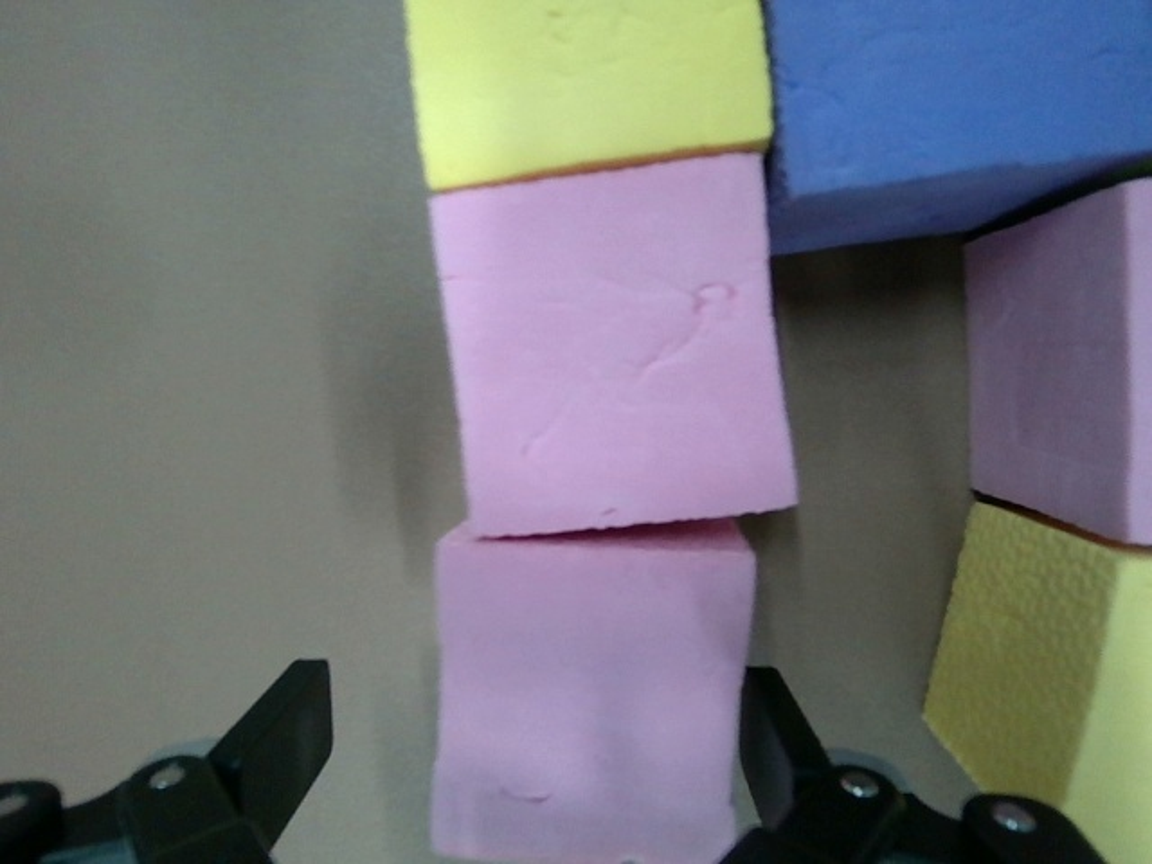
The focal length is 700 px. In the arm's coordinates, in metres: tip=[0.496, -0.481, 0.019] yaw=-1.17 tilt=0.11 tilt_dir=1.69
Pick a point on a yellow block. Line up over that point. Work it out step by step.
Yellow block: pixel (584, 81)
Where the gripper would land: (537, 703)
Offset right in the picture ~ 0.017 m
Offset up in the picture ~ 0.124 m
Picture right, in the arm's axes = (cos(yaw), sin(yaw)) = (cos(-1.17), sin(-1.17)) = (0.390, -0.921)
Picture up, in the arm's axes = (-sin(yaw), cos(yaw)) = (0.921, 0.390)
Move = offset right * picture right + offset up * picture up = 0.017 * (0.390, -0.921) + 0.124 * (0.921, 0.390) = (0.121, 0.033) m
New position = tip + move = (0.496, -0.481) + (0.121, 0.033) = (0.617, -0.448) m
Distance to move = sqrt(0.121**2 + 0.033**2) = 0.125 m
Already lined up (within 0.02 m)? 0.125 >= 0.02, so no
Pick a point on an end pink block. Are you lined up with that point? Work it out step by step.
End pink block: pixel (591, 684)
Where the gripper would land: (537, 703)
Offset right in the picture ~ 0.016 m
Offset up in the picture ~ 0.018 m
Picture right, in the arm's axes = (cos(yaw), sin(yaw)) = (cos(-1.17), sin(-1.17)) = (0.390, -0.921)
Picture up, in the arm's axes = (-sin(yaw), cos(yaw)) = (0.921, 0.390)
Move = offset right * picture right + offset up * picture up = 0.016 * (0.390, -0.921) + 0.018 * (0.921, 0.390) = (0.023, -0.008) m
New position = tip + move = (0.496, -0.481) + (0.023, -0.008) = (0.519, -0.489) m
Distance to move = sqrt(0.023**2 + (-0.008)**2) = 0.024 m
Lined up (within 0.02 m)? 0.024 >= 0.02, so no
